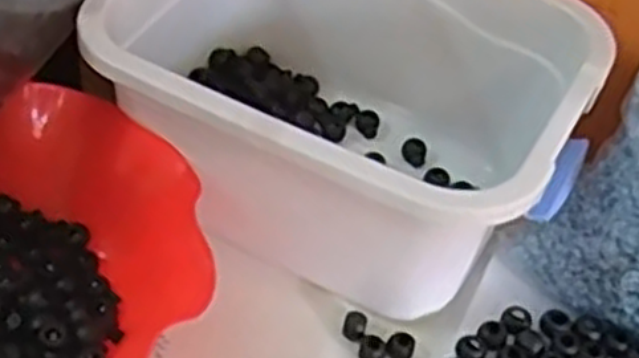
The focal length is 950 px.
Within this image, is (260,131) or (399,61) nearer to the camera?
(260,131)

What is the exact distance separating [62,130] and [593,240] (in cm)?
29.1

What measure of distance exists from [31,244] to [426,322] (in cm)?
22.5

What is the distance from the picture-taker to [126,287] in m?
0.50

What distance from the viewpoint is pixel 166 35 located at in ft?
1.91

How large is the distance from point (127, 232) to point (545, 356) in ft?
0.75

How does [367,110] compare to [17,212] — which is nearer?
[17,212]

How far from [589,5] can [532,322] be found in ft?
0.57

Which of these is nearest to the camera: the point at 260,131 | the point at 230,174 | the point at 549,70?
the point at 260,131

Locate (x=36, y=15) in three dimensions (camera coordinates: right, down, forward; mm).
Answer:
(-140, -81, 460)

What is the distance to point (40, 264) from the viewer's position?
512 millimetres

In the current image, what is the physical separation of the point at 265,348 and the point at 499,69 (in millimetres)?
215

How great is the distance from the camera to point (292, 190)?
485 mm

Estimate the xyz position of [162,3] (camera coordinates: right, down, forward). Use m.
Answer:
(-0.092, -0.102, 0.553)

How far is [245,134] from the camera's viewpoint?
1.495 ft

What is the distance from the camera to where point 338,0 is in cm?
61.2

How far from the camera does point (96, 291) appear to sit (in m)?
0.51

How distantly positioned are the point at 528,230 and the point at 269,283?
5.75 inches

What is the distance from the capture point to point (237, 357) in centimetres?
50.5

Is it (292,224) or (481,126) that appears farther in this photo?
(481,126)

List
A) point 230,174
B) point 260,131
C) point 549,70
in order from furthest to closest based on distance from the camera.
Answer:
1. point 549,70
2. point 230,174
3. point 260,131

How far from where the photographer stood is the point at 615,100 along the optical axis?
1.754 feet

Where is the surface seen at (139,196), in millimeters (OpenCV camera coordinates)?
(-98, 9, 509)
